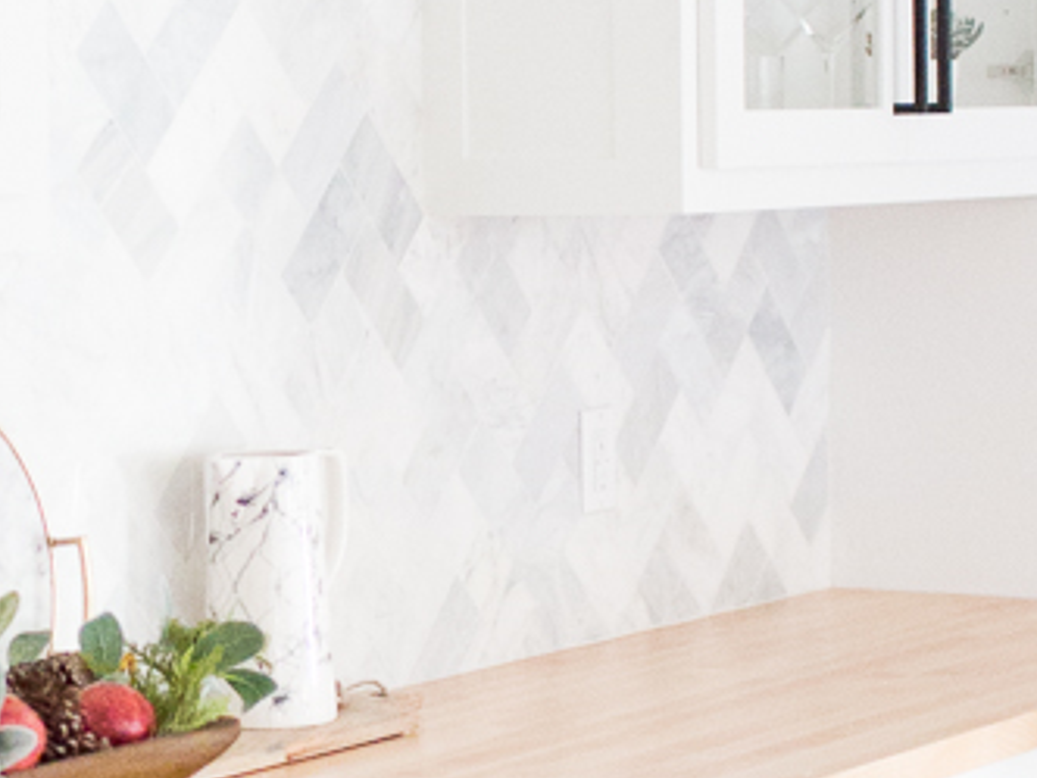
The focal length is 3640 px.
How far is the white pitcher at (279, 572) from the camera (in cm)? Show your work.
Opposite edges: (270, 449), (270, 726)
True size ≈ 25.1 cm
Apparent size = 726 - 449 = 277 px
Distance from the camera = focal length * true size / apparent size = 3640 * 25.1 / 277 = 329.8 cm
